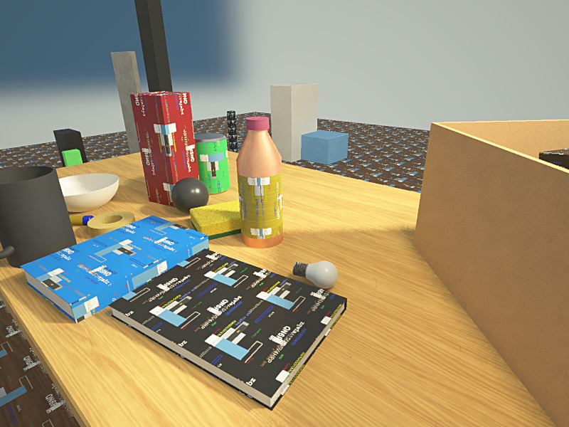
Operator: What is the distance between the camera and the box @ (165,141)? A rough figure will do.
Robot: Around 59 centimetres.
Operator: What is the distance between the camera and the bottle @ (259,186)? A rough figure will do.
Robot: Around 46 centimetres.
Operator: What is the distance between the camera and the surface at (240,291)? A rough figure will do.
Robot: Around 38 centimetres.
